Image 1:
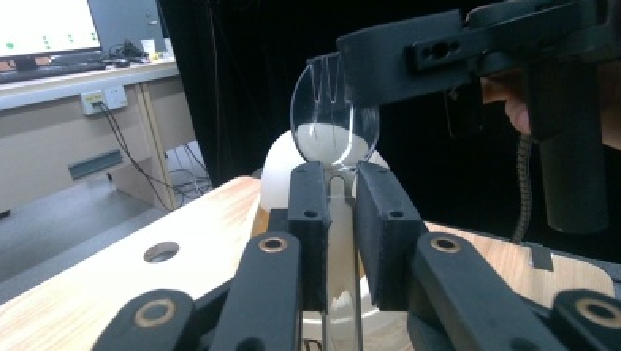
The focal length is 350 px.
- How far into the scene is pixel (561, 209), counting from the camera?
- about 0.167 m
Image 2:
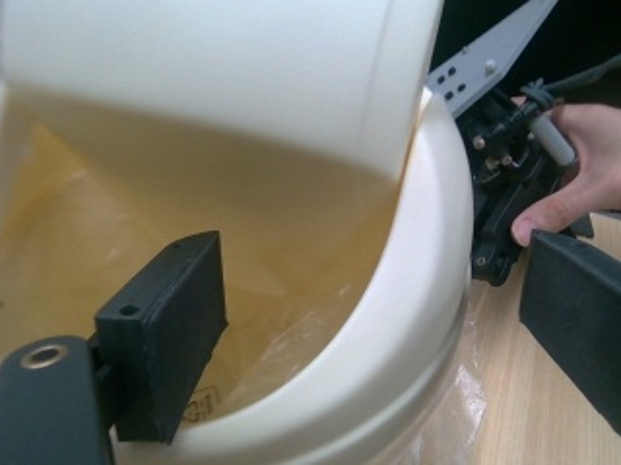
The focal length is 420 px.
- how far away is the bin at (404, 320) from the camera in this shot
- about 0.077 m
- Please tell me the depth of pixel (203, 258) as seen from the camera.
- about 0.086 m
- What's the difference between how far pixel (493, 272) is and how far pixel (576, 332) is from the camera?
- about 0.149 m
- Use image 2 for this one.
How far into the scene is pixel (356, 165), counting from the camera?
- about 0.078 m
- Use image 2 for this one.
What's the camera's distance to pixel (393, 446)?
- about 0.088 m
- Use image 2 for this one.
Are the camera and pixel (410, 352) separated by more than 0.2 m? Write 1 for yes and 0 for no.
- 0
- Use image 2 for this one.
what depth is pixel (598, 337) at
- about 0.074 m
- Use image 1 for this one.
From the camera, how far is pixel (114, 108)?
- about 1.418 m
